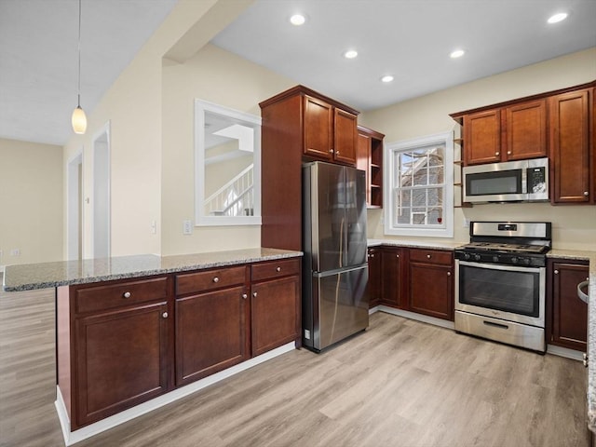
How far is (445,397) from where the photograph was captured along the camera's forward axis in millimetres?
2191

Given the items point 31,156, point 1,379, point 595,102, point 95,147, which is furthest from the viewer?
point 31,156

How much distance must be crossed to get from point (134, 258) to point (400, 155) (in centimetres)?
379

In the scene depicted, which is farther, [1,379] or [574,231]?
[574,231]

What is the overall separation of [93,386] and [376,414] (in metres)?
1.72

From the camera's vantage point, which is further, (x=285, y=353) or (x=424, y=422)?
(x=285, y=353)

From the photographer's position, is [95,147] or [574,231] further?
[95,147]

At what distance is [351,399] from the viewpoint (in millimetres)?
2172

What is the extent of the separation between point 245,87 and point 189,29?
3.24 ft

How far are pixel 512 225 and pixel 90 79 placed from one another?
5159 millimetres

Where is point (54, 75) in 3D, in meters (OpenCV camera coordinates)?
(-2.83, -1.72, 3.60)

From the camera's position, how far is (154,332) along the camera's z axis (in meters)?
2.00

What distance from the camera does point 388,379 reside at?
7.97 ft

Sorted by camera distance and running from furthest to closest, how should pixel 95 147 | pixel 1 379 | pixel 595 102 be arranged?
pixel 95 147, pixel 595 102, pixel 1 379

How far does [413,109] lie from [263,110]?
231 centimetres

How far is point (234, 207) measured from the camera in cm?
547

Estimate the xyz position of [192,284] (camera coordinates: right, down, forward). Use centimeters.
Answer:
(-74, 43, 217)

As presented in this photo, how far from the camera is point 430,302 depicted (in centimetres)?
364

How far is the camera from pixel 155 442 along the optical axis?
1753mm

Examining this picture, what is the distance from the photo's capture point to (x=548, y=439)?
1.78m

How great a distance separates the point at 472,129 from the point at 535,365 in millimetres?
2465

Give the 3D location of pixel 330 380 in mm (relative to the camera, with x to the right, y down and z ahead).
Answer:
(251, 1224, 2414)

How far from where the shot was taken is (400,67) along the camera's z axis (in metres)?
3.47
